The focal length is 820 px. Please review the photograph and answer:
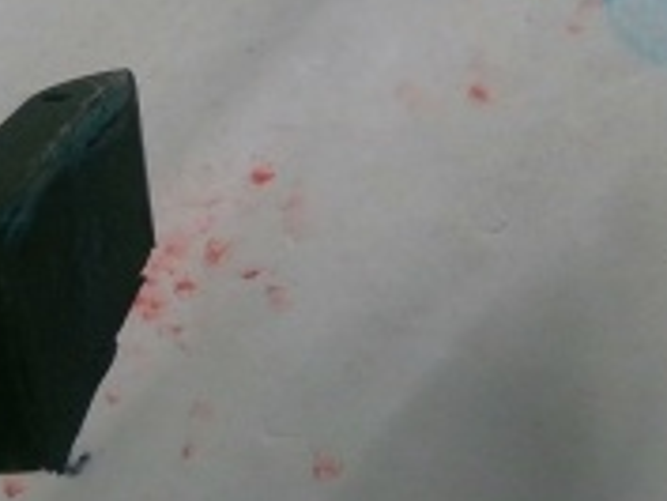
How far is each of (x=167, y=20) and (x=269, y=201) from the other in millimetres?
60

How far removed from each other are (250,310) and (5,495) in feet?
0.17

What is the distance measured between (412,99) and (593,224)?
45mm

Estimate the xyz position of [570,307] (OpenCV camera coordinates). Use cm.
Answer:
(3.9, 0.9, 13.5)

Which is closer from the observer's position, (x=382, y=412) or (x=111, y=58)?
(x=382, y=412)

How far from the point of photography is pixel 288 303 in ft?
0.49

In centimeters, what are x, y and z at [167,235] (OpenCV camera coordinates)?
(-3.3, -0.3, 16.4)

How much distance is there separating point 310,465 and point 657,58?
9.7 cm

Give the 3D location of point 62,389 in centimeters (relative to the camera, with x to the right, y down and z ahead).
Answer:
(-2.8, 1.4, 8.8)

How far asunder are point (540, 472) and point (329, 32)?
10.1 centimetres

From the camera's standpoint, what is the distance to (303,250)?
0.505 ft

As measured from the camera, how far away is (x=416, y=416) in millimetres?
135

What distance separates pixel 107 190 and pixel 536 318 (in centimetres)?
7.3

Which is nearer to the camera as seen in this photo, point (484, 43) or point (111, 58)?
point (484, 43)

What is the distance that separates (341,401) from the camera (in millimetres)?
140

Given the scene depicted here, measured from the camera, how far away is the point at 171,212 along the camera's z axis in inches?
6.55

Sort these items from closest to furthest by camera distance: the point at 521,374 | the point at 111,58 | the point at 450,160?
the point at 521,374 < the point at 450,160 < the point at 111,58

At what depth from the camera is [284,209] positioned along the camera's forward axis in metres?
0.16

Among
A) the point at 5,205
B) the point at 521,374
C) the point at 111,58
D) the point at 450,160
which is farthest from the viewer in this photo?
the point at 111,58

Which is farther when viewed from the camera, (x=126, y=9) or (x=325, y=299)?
(x=126, y=9)

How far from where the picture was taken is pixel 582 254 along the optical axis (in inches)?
5.44

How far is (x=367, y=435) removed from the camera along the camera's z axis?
136 mm

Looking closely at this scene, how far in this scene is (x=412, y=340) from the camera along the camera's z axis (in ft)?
0.46
